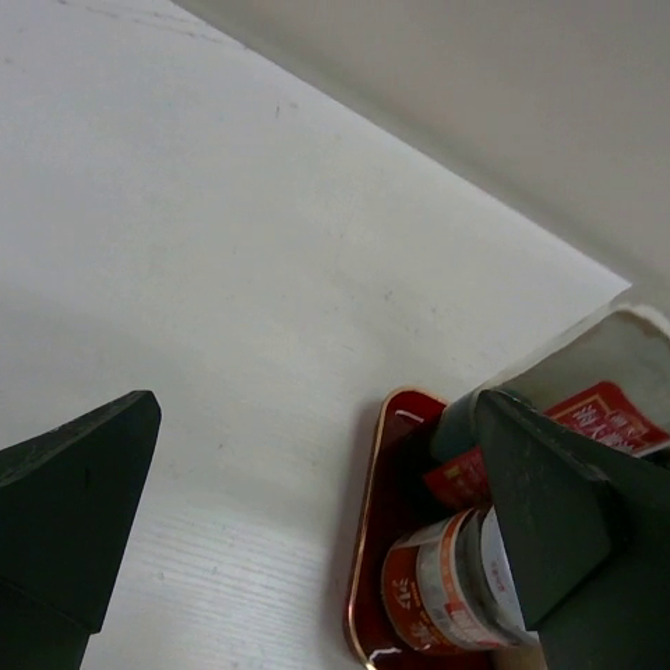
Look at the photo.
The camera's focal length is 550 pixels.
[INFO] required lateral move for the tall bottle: right
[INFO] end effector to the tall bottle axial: 4.0 cm
